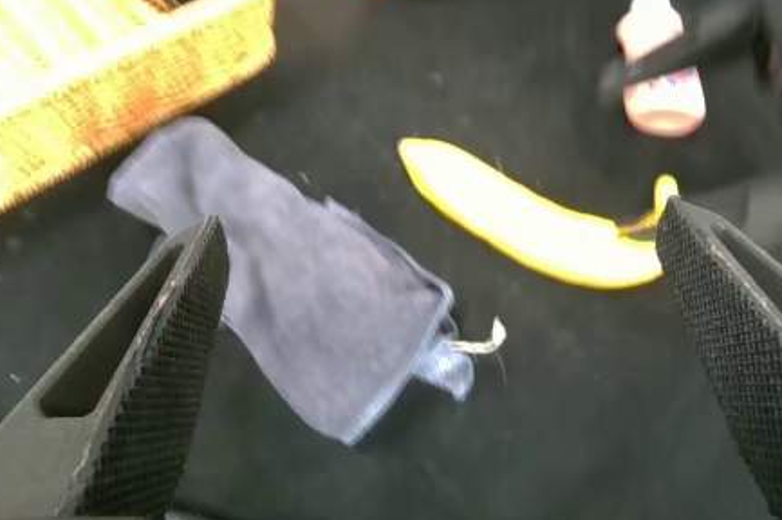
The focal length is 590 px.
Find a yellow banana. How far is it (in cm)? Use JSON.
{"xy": [573, 246], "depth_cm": 32.4}
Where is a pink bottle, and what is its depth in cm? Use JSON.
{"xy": [665, 103], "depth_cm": 39.3}
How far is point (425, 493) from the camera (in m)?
0.28
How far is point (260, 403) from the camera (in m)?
0.28
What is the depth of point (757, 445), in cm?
9.3
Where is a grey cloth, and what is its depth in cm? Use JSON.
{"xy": [336, 311], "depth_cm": 25.8}
